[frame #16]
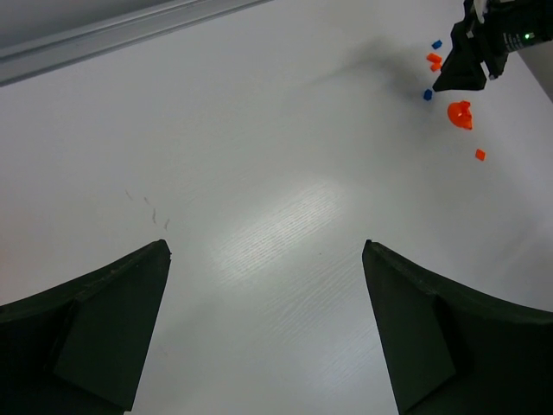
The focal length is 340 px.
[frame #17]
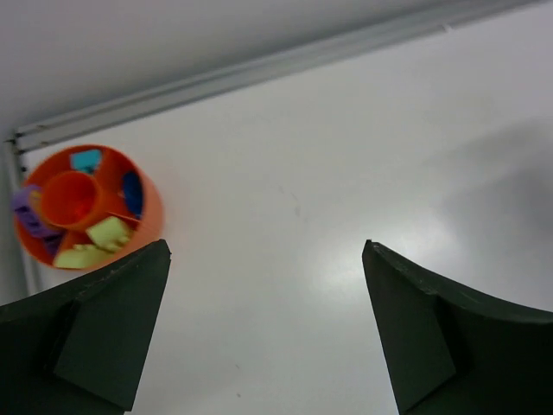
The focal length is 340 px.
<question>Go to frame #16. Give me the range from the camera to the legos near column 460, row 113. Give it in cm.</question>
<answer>57.5</answer>
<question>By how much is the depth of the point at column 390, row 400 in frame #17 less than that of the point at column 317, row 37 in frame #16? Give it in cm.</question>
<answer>10.9</answer>
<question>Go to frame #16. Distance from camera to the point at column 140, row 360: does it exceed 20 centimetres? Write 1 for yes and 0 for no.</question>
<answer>0</answer>
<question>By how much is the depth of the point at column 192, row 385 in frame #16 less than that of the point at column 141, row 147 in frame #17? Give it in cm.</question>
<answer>13.7</answer>
